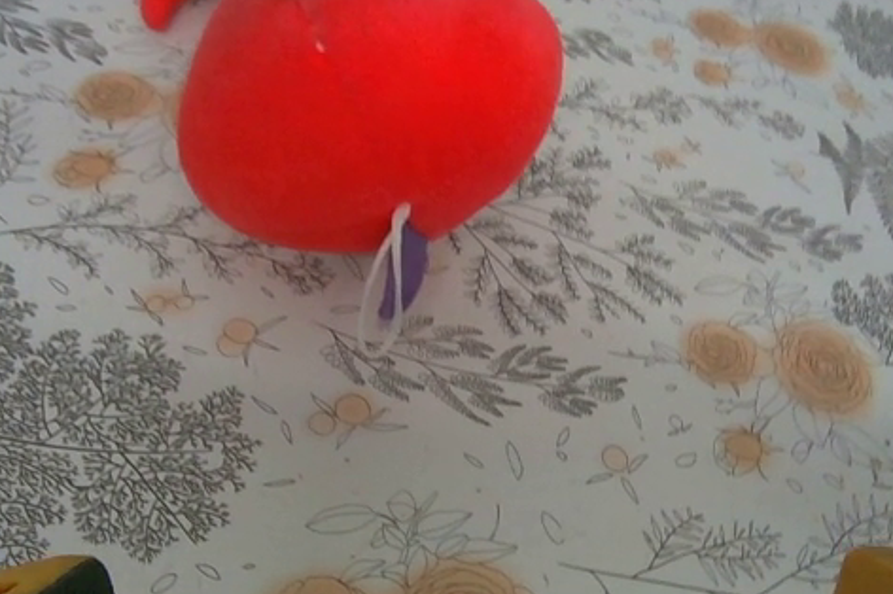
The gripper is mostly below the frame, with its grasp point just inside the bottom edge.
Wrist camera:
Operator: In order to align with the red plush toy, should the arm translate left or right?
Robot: From the hand's current position, the red plush toy is to the left.
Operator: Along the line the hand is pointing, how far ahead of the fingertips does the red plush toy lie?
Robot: Depth-wise, along the approach, the red plush toy lies in front of the fingers by 13.8cm.
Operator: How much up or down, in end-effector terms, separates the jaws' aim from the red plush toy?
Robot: The up/down move of the end effector in its own frame that lines it up with the red plush toy is 4.1cm up.
